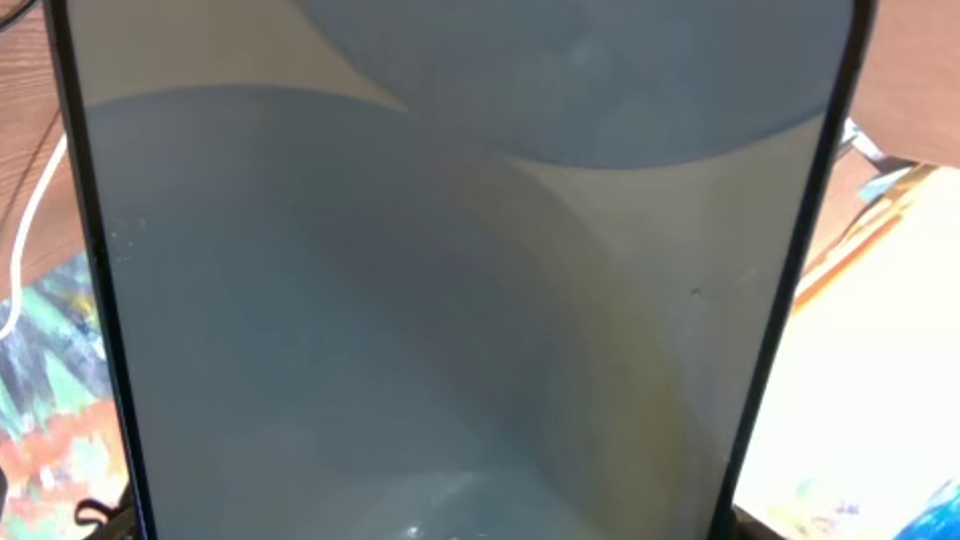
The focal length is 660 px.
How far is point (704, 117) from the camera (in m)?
0.063
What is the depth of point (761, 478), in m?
1.099
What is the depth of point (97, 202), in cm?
6.8
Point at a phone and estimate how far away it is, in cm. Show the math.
Pixel: (450, 158)
Edges: (99, 308), (785, 308)
Apparent size = 785 − 99 = 686 px
True size ≈ 7.4 cm
Distance = focal length × true size / apparent size = 660 × 7.4 / 686 = 7.1 cm
